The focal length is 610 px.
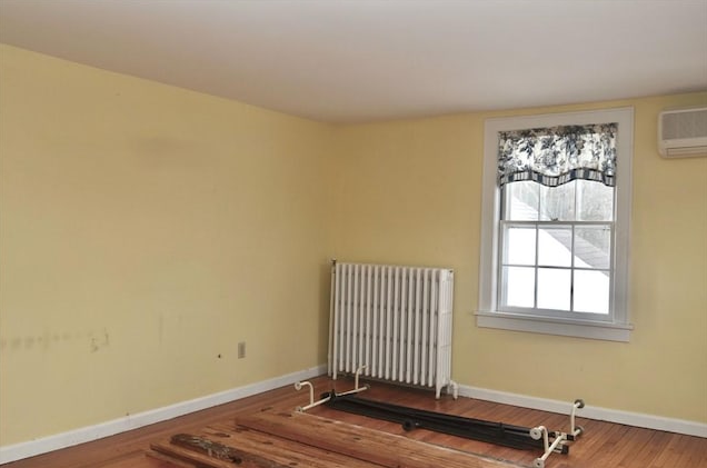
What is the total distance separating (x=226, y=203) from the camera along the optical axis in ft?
15.3

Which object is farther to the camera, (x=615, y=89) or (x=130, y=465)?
(x=615, y=89)

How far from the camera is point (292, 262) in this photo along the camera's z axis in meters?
5.33

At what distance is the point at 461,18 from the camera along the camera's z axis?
9.20ft

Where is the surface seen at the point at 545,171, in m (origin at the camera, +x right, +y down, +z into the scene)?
(1.45, -0.47, 4.66)

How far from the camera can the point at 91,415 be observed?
3.78 meters

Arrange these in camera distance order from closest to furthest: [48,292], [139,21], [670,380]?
[139,21] → [48,292] → [670,380]

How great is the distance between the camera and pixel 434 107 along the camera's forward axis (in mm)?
4769

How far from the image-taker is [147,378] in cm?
413

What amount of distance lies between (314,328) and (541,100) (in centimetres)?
274

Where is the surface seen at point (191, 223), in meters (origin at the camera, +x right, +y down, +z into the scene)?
(-1.16, -0.07, 4.41)

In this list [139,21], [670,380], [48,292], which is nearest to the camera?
[139,21]

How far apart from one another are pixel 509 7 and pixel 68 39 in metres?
2.25

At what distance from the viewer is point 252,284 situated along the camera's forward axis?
492 centimetres

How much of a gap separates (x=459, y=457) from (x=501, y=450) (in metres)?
0.60

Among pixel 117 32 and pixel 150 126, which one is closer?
pixel 117 32

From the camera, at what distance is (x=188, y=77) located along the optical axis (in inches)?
157

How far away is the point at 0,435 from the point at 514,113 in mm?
4036

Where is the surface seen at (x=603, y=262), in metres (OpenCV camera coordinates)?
(1.82, 0.21, 4.48)

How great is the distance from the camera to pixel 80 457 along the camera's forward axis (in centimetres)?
348

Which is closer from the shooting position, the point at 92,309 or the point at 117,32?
the point at 117,32

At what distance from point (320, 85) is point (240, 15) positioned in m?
1.33

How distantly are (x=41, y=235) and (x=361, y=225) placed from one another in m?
2.79
